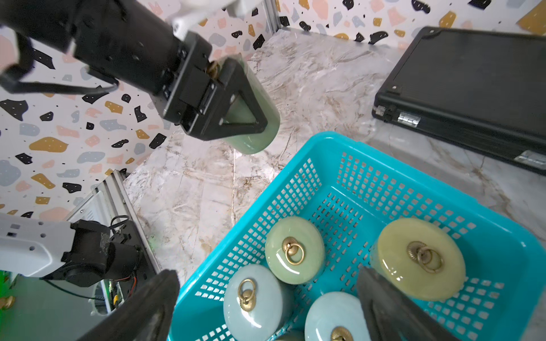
> In this photo, with respect to the turquoise basket at x=342, y=185, does the black case at x=463, y=89 appear left or right?
right
> Would a 20 inches advance of the gripper leave its fingertips short of the spot where they're even with the black case at x=463, y=89?
No
> If the black case at x=463, y=89 were slid to the turquoise basket at x=342, y=185, which way would it move in the image, down or up?
down
